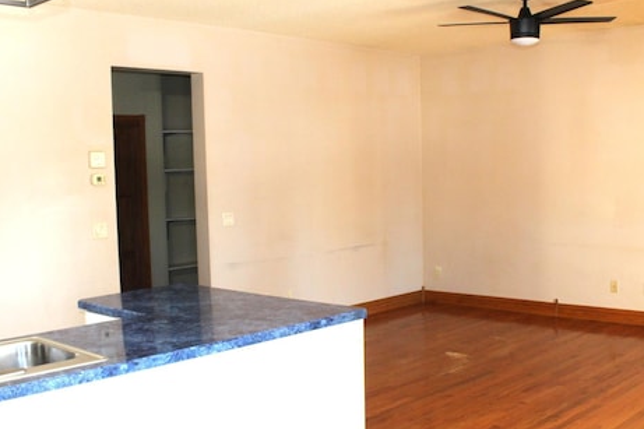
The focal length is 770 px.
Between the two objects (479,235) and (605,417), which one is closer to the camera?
(605,417)

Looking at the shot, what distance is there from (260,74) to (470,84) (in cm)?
247

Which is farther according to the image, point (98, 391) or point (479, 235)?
point (479, 235)

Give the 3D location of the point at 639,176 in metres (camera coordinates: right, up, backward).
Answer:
(2.88, 0.34, -6.97)

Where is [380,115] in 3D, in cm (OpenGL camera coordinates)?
(61, 103, -804)

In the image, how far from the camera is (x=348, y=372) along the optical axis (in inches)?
131

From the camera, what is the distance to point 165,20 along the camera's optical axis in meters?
6.07

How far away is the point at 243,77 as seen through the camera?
6.67 metres

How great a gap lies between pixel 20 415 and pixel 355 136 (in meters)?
5.72

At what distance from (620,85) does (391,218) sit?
261 cm

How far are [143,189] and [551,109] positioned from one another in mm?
3958

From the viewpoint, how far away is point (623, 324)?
7.03 m

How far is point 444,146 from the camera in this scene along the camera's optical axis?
8351mm

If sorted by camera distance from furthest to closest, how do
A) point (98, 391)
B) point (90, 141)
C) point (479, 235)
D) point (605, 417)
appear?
point (479, 235)
point (90, 141)
point (605, 417)
point (98, 391)

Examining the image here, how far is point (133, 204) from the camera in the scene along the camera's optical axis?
22.1ft

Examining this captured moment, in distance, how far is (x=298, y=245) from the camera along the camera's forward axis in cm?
717

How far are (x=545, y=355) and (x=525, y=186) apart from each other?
2.26 meters

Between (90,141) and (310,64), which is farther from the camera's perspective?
(310,64)

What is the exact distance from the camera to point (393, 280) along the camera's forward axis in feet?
27.0

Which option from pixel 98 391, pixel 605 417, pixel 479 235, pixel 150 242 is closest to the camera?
pixel 98 391

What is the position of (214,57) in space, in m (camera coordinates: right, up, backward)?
(-0.89, 1.30, -6.44)

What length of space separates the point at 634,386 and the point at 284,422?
119 inches

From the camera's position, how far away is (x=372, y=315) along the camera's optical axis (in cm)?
785
